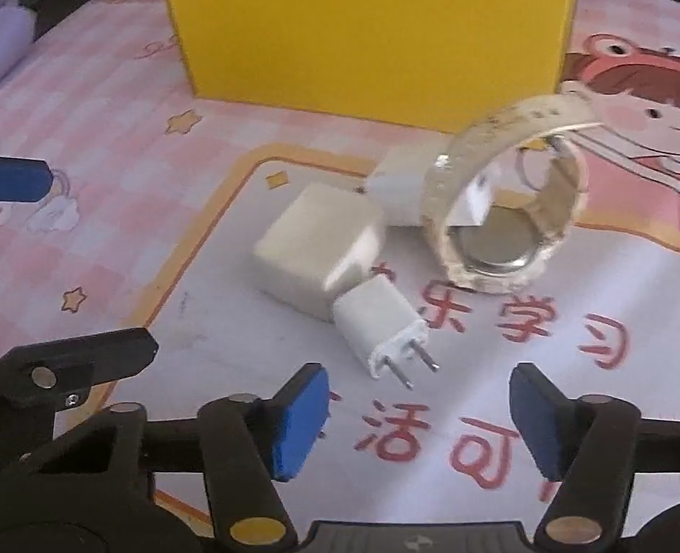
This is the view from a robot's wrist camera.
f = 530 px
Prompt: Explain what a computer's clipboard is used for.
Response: The clipboard temporarily holds copied or cut data so it can be pasted elsewhere.

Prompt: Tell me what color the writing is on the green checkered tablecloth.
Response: The checkered cloth is pink rather than green, and the writing on it is red.

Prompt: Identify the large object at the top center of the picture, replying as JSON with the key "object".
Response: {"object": "yellow box"}

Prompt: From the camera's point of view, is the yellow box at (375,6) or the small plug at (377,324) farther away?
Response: yellow box

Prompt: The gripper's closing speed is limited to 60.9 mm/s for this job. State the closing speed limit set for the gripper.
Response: The gripper's closing speed limit is 60.9 mm/s.

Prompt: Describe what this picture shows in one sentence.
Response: A gripper with dark jaws and blue pads is facing several white blocky items and a pale ring-shaped object on a patterned tabletop, with a yellow box behind them.

